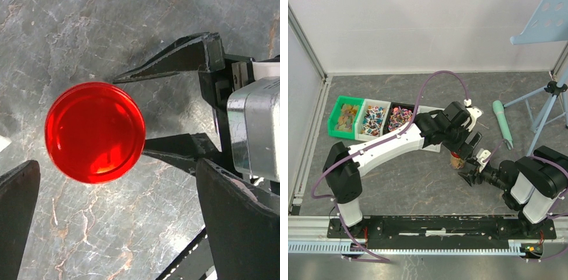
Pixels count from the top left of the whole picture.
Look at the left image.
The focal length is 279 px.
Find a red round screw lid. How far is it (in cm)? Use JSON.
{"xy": [95, 132], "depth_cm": 17.9}
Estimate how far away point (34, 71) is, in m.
0.275
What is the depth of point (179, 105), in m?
0.304
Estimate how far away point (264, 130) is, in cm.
12.2
